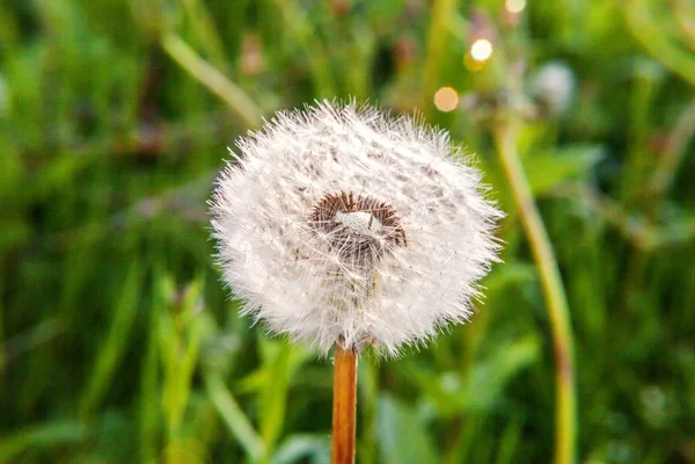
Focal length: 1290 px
Let me know whether the dandelion center disc at pixel <357, 226> is farther from the camera than 3 in. Format: JSON

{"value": true}

Which one is closer to the lens, the spot at <490, 220> or the spot at <271, 81>, in this image? Format: JSON

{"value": "spot at <490, 220>"}

How far back from the lens is the white dandelion puff at pixel <352, 227>, in inches? Format: JSON

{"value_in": 8}

How distant is the grass stem in background at pixel <213, 80> from the dandelion center disc at pixel <357, 226>, in inches? Format: JSON

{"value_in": 6}

